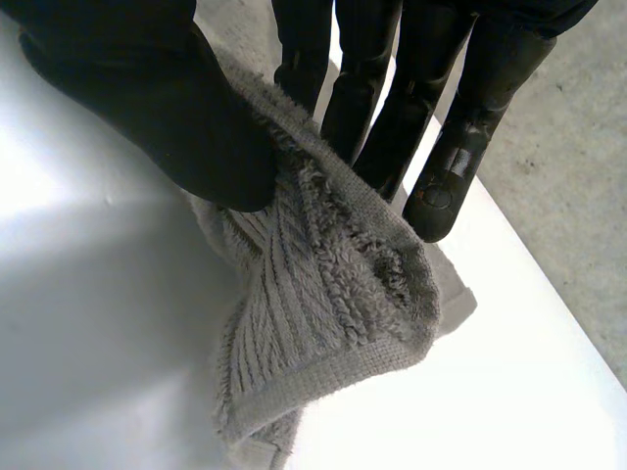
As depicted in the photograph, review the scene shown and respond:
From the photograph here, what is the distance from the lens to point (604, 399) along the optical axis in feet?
1.748

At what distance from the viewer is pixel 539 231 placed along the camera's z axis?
0.621 m

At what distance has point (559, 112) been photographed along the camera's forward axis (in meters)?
0.576

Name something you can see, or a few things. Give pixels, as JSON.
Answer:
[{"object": "towel", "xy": [322, 313]}]

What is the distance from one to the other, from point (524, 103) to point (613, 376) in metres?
0.443

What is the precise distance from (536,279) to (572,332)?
0.304 feet

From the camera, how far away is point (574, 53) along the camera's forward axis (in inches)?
21.75

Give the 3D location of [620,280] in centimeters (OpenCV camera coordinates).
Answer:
(46.2, 7.3, 56.8)

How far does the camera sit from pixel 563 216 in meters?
0.597

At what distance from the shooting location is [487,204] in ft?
2.054

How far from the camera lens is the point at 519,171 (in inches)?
24.53

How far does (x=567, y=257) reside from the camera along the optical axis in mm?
604

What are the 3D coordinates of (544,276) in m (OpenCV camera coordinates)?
(0.379, 0.073, 0.620)

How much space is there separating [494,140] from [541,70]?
11.9 cm

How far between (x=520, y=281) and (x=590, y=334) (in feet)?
0.530
